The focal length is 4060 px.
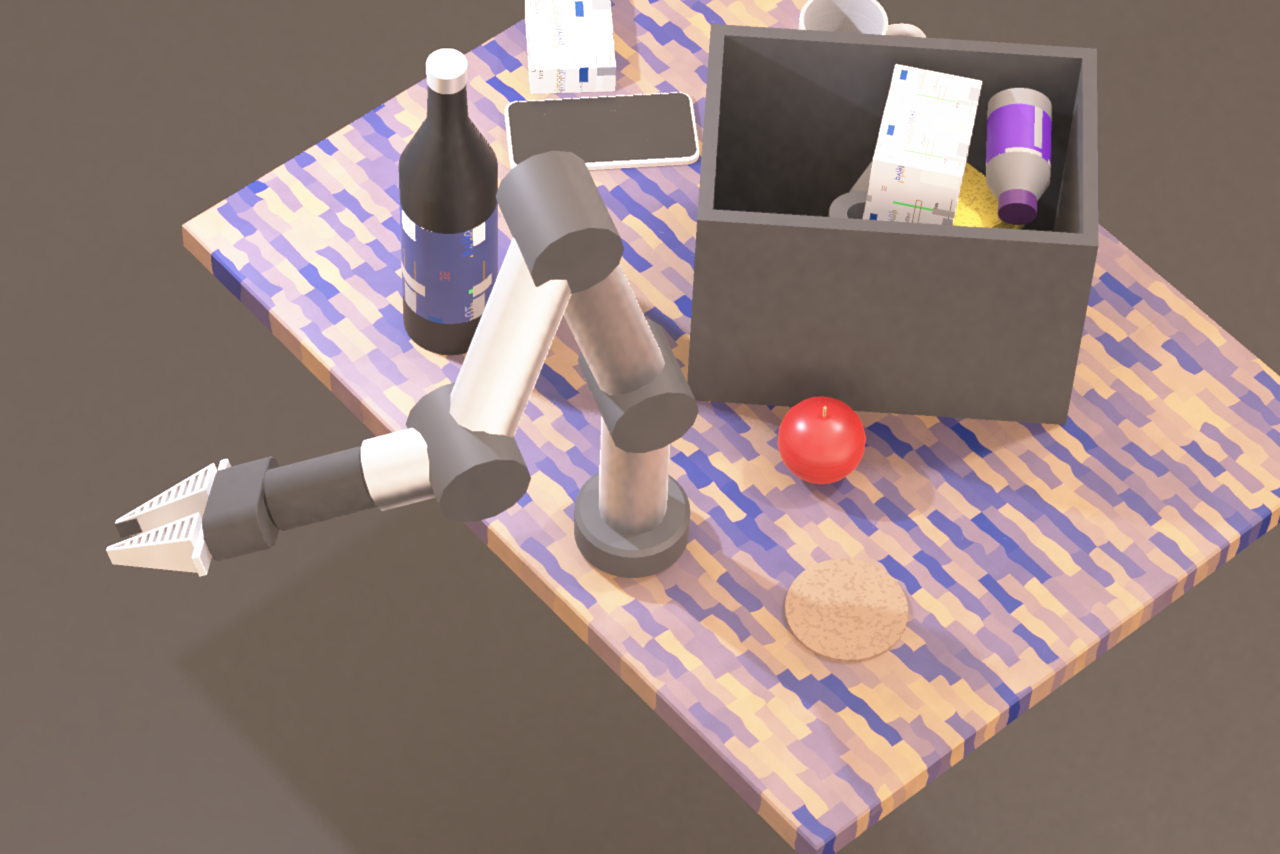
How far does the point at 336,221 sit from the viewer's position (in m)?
3.304

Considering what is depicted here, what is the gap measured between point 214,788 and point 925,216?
3.643 ft

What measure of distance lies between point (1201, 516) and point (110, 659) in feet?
4.067

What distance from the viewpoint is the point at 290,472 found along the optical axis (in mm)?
2848

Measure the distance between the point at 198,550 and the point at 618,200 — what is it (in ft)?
2.100

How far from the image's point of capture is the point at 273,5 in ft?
14.626

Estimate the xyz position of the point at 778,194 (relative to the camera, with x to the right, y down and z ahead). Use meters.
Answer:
(0.112, -0.189, 3.288)

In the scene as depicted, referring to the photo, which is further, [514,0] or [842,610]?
[514,0]

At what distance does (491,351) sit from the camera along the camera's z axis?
9.167 feet

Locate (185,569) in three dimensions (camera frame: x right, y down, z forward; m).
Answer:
(-0.319, 0.100, 2.848)

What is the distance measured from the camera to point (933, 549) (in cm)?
312.2

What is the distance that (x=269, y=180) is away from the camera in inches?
131.07

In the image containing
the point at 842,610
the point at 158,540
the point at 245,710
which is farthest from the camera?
the point at 245,710

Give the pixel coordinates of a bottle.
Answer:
(1018,152)

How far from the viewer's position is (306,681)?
3921 mm

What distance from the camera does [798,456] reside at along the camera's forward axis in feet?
10.229

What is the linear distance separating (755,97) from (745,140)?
5.2 cm

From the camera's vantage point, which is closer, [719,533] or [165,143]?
[719,533]
